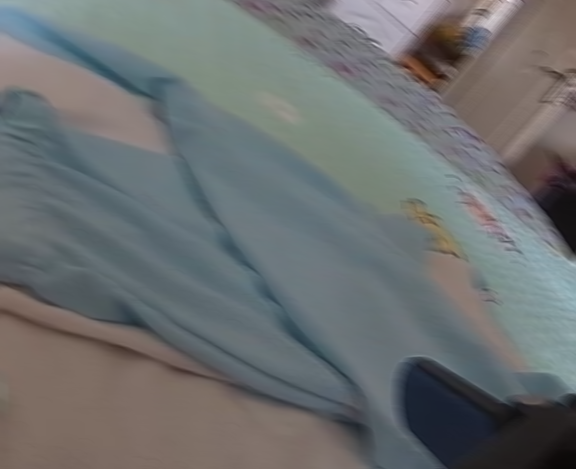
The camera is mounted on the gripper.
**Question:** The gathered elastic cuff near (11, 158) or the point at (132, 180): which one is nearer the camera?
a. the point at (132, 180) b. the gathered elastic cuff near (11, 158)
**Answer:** b.

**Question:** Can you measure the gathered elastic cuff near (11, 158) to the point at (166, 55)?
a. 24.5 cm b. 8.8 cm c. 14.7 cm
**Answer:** a.

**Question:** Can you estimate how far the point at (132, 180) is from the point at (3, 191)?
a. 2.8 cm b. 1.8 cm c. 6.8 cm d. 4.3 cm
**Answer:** c.

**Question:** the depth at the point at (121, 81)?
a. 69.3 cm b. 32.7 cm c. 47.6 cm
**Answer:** b.

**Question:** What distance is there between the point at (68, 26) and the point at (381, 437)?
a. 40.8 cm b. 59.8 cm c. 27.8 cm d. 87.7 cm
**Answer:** c.

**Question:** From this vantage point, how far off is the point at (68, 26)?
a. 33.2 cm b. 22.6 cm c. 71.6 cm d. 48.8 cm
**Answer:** a.

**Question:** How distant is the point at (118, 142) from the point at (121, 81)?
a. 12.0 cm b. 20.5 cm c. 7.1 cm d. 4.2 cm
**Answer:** c.

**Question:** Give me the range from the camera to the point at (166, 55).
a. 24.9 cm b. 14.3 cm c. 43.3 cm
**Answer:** c.

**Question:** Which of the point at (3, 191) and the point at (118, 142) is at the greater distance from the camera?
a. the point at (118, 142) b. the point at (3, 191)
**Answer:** a.

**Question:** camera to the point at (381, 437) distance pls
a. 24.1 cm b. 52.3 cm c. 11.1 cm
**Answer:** a.

